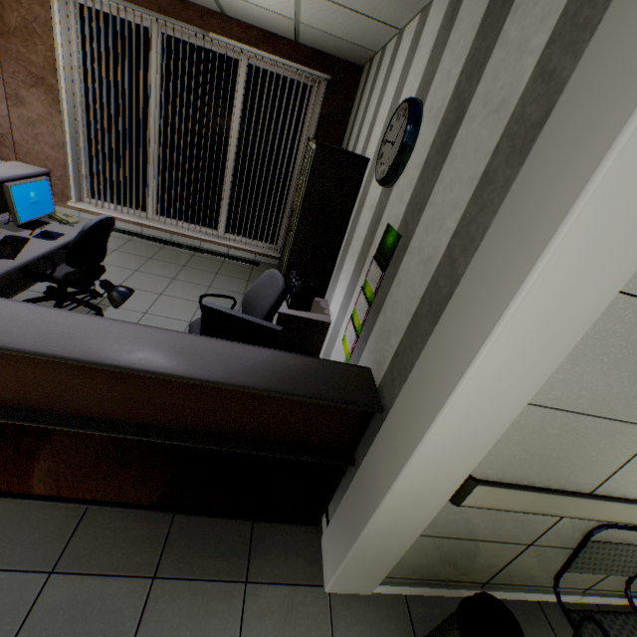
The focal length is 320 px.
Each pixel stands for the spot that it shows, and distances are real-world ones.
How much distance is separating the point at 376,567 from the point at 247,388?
4.23 feet

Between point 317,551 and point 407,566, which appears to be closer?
point 407,566

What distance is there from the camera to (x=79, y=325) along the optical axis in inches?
59.1

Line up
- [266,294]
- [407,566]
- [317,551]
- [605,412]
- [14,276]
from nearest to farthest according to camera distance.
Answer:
[605,412] < [407,566] < [317,551] < [266,294] < [14,276]

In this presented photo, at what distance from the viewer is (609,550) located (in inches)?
69.4

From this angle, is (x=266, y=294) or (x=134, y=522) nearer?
(x=134, y=522)

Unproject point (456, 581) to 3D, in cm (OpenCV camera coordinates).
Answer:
(87, 166, 201)

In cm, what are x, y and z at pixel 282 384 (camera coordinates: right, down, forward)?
(-18, 32, 154)

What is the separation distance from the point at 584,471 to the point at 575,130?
1458 mm

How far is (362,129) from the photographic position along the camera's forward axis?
12.4ft

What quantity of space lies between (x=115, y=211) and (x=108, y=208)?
0.15m

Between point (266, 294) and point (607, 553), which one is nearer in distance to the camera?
point (607, 553)

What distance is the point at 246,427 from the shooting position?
170 cm

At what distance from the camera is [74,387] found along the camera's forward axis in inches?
58.7

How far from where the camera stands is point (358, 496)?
1714 mm

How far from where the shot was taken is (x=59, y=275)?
2.92 metres

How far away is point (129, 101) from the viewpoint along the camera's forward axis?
4.85 meters

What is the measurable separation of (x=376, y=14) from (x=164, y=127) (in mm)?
3742

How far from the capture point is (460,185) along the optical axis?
1.43m

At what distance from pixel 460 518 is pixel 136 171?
6.33 meters

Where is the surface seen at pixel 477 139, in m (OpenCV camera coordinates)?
(0.69, -0.77, 1.38)

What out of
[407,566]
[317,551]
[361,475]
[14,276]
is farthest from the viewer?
[14,276]

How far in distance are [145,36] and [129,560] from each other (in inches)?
242
